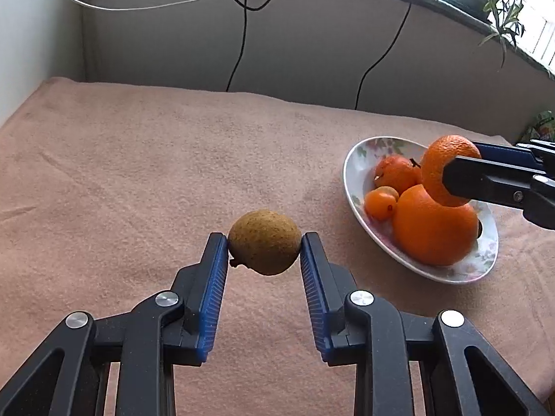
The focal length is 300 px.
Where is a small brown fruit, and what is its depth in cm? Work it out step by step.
Pixel: (263, 239)
Opposite edges: (230, 231), (298, 252)
Size in the image = sqrt((298 - 230)**2 + (252 - 231)**2) = 71 px
Physical size ~ 2.8 cm
Depth = focal length * physical size / size in the image = 300 * 2.8 / 71 = 11.8 cm
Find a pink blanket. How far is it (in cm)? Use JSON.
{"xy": [101, 190], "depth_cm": 22.2}
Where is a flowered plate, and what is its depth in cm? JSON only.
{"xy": [364, 157], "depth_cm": 28.6}
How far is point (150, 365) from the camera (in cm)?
5.2
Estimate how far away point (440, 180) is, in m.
0.13
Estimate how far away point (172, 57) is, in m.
0.46
